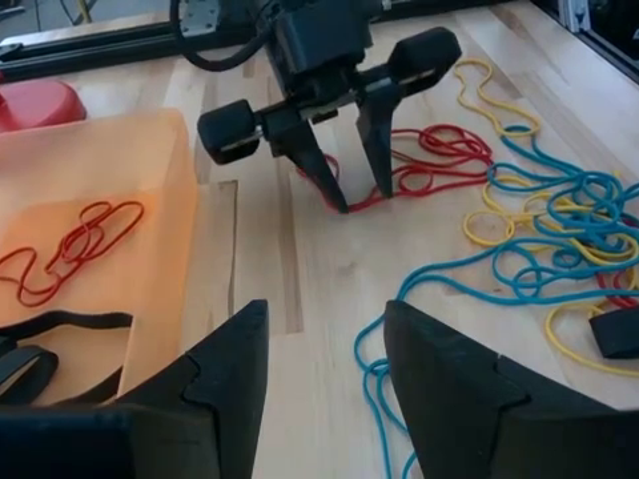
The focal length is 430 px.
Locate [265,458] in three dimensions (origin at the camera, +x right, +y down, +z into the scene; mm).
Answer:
(-27, 107, 207)

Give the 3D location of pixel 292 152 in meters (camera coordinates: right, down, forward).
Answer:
(-0.020, -0.061, 0.301)

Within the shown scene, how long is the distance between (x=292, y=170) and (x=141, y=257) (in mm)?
138

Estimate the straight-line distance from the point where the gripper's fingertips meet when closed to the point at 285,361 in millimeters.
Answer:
142

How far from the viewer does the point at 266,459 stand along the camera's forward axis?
206 millimetres

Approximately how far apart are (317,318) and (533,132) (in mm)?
246

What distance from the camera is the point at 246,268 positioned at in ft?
0.957

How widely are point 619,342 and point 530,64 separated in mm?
320

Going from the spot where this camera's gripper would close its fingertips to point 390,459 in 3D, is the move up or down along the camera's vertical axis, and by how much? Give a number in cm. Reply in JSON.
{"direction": "down", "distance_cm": 8.3}

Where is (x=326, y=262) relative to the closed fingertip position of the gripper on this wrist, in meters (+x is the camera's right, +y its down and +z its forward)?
(0.002, -0.005, 0.179)

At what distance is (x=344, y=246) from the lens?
297mm

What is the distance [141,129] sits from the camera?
326mm

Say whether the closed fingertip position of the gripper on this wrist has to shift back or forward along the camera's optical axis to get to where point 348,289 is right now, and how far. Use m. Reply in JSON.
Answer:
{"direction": "forward", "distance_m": 0.163}

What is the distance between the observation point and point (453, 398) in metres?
0.073

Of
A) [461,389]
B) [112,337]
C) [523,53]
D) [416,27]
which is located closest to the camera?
[461,389]

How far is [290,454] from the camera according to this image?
0.207m

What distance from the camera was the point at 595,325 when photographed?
232mm

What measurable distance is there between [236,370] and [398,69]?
0.278 meters

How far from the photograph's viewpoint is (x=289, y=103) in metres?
0.291

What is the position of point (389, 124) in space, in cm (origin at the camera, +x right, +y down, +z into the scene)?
(4.7, -7.9, 30.2)

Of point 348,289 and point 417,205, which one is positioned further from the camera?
point 417,205

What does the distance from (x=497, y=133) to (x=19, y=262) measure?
1.296ft

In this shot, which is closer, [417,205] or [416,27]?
[417,205]

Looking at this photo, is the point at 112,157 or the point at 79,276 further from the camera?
the point at 112,157

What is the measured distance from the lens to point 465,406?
0.069 meters

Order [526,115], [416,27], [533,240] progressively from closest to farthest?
[533,240] → [526,115] → [416,27]

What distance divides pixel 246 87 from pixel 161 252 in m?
0.284
